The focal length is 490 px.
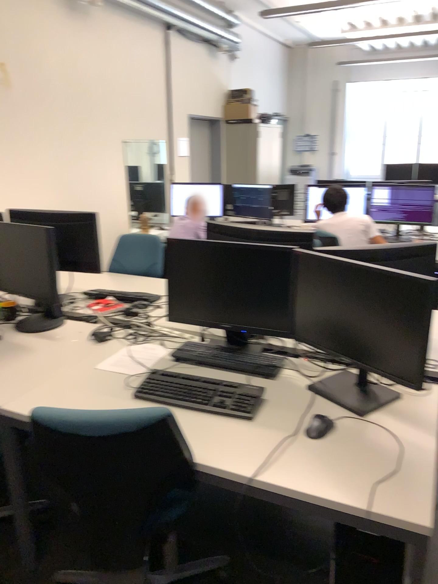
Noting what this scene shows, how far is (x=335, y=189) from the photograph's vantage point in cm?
462

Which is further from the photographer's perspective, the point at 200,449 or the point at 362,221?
the point at 362,221

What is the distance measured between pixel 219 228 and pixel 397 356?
1.10m

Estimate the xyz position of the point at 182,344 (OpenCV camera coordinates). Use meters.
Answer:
(-0.16, 0.26, 2.19)

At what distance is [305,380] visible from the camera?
6.12 ft

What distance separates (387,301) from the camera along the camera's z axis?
156 centimetres

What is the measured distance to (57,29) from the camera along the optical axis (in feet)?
12.5

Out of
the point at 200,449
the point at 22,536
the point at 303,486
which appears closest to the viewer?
the point at 303,486

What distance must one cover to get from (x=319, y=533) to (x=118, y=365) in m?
1.09

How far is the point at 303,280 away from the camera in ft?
6.10

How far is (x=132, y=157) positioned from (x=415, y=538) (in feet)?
14.3

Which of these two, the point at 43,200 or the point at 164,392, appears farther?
the point at 43,200

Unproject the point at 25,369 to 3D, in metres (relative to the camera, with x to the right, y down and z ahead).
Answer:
(-0.79, 0.34, 1.99)

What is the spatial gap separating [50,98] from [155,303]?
209 centimetres

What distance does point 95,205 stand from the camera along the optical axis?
14.7ft

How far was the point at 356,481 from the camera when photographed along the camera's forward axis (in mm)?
1303

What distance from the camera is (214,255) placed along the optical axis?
2.00 m

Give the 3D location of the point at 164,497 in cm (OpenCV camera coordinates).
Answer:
(-16, 64, 148)

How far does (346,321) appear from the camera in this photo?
5.61ft

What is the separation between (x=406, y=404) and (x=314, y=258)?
0.60 m

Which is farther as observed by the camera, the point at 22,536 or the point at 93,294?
the point at 93,294

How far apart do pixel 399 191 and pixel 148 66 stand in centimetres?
278

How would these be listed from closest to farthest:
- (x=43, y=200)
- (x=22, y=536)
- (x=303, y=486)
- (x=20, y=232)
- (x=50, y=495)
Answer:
(x=303, y=486)
(x=22, y=536)
(x=50, y=495)
(x=20, y=232)
(x=43, y=200)
